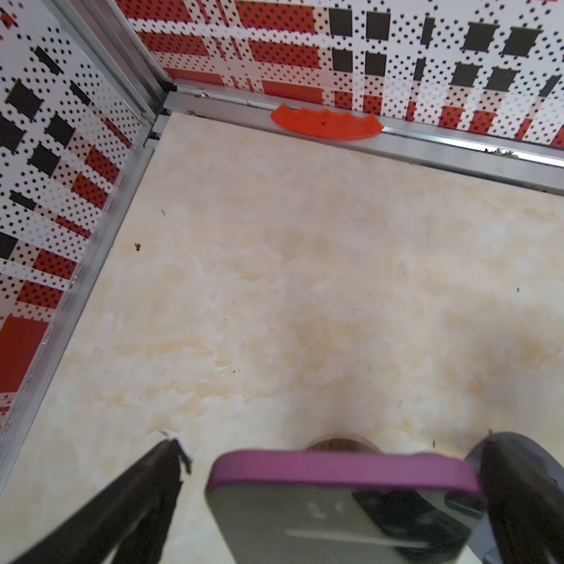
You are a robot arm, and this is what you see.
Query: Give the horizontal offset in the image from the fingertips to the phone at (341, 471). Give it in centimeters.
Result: right: 0.4 cm
